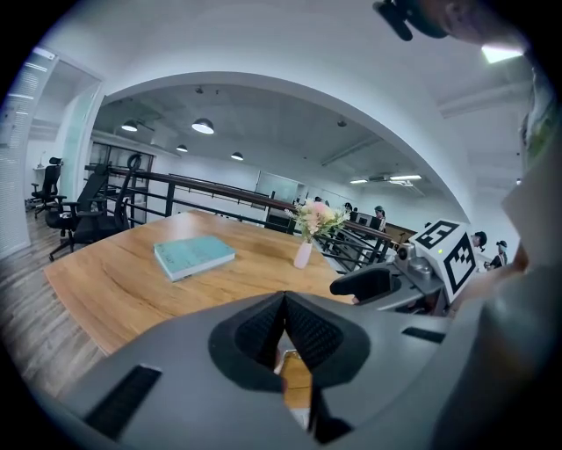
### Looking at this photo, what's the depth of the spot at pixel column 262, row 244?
718 mm

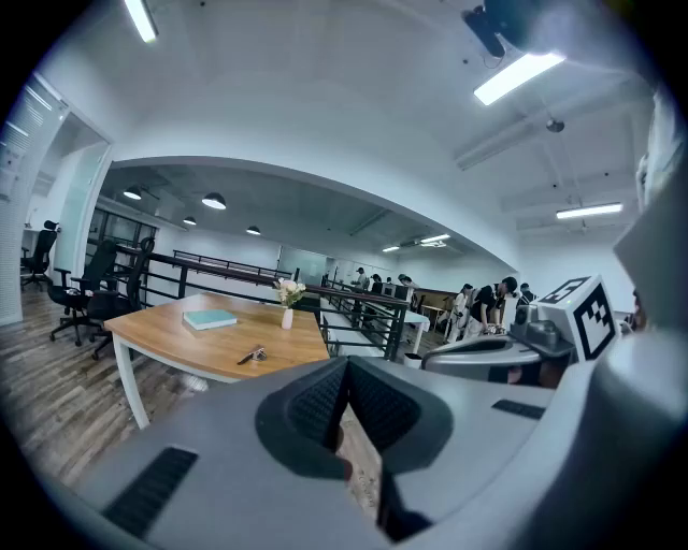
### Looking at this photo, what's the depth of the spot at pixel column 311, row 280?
6114 mm

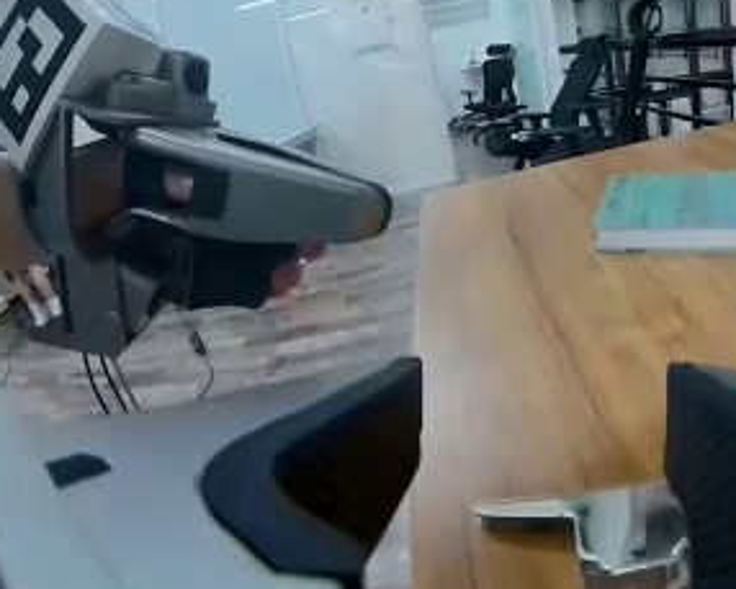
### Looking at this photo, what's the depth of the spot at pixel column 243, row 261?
195 mm

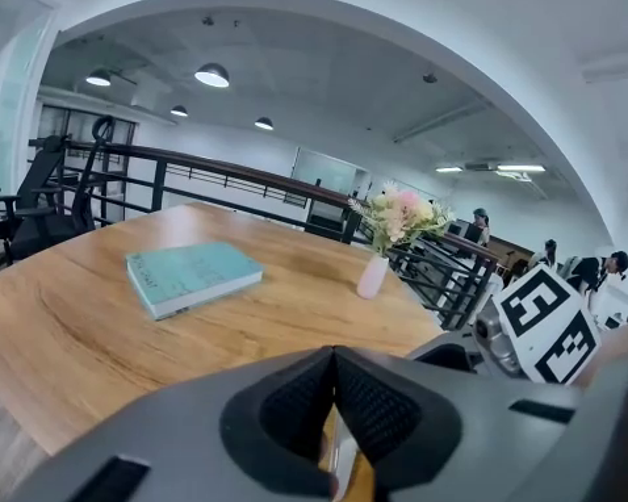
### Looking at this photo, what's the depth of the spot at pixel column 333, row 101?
4001 mm

